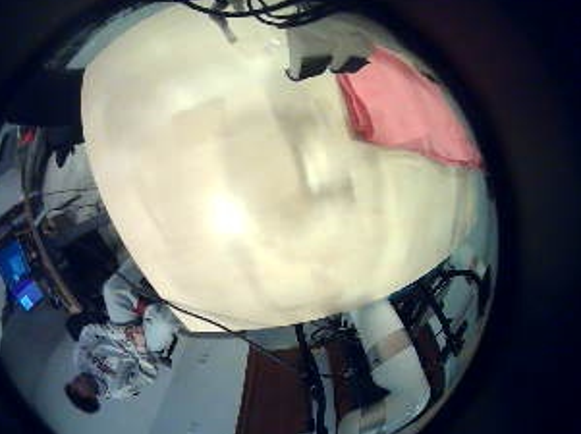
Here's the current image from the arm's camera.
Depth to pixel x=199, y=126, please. Relative to the camera, pixel x=199, y=126 sits at a depth of 5.0 inches.
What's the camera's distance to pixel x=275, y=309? The z-distance from the camera to pixel x=275, y=309 is 8.7 inches.
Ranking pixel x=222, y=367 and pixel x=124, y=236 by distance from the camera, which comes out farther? Depth comparison of pixel x=222, y=367 and pixel x=124, y=236: the farther is pixel x=222, y=367.
